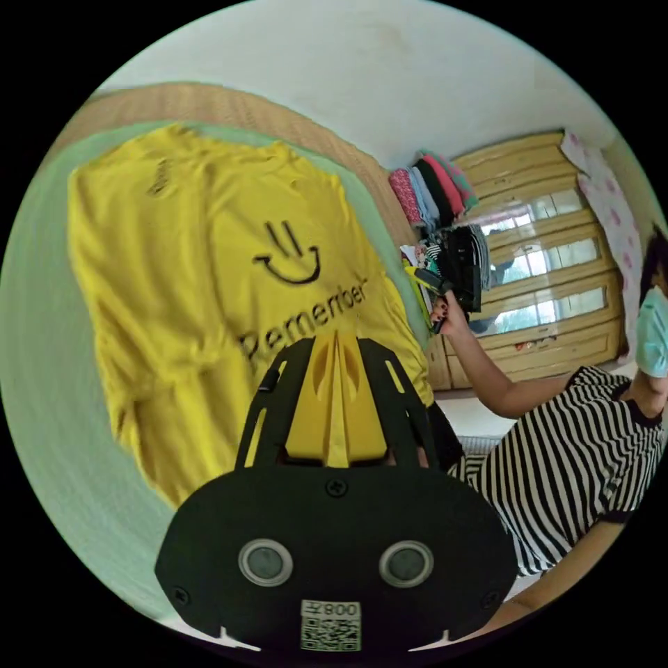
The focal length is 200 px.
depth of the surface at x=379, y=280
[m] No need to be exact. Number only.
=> 0.43
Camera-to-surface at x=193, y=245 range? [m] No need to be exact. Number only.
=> 0.16
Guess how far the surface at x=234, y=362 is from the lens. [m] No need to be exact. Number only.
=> 0.18
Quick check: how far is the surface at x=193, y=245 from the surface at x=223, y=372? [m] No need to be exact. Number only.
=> 0.14
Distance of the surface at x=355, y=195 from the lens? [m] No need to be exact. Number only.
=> 0.48
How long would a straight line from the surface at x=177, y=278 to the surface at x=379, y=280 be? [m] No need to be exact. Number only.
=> 0.39
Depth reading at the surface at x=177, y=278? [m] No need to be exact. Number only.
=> 0.14
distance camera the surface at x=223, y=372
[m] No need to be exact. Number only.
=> 0.17
